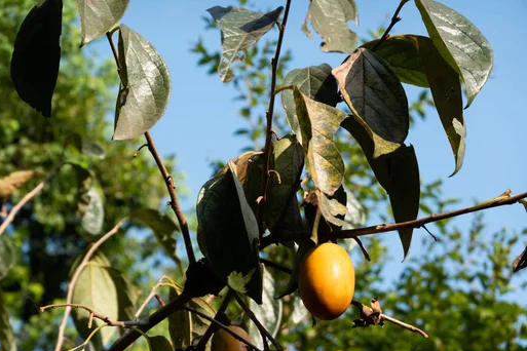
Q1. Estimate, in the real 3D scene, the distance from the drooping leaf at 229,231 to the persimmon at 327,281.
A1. 7.4 cm.

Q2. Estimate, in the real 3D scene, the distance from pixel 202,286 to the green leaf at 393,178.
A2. 16.1 cm.

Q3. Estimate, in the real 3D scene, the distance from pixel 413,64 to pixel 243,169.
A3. 15.0 cm.

